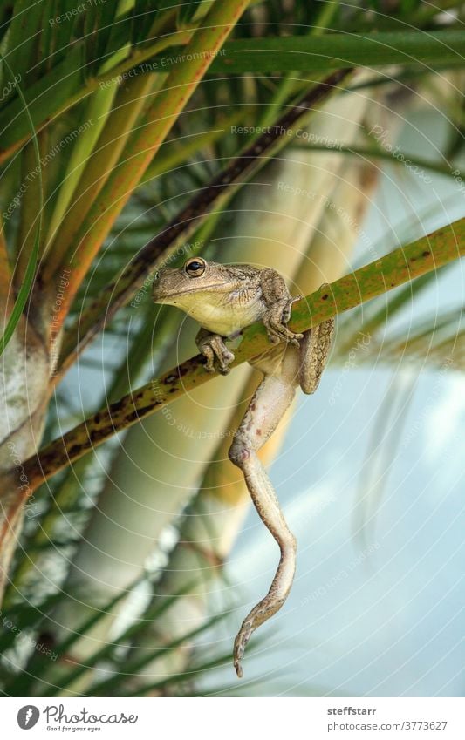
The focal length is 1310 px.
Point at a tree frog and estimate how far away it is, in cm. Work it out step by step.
Position in the image: (269, 400)
Edge pixels: (234, 264), (241, 675)
Span in pixels = sqrt((241 - 234)**2 + (675 - 264)**2) = 411 px
True span ~ 11.0 cm
Distance from the camera = focal length * true span / span in pixels = 1310 * 11.0 / 411 = 35.1 cm
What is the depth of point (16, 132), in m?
0.36
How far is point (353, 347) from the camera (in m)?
0.50
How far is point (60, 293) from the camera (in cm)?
36.9
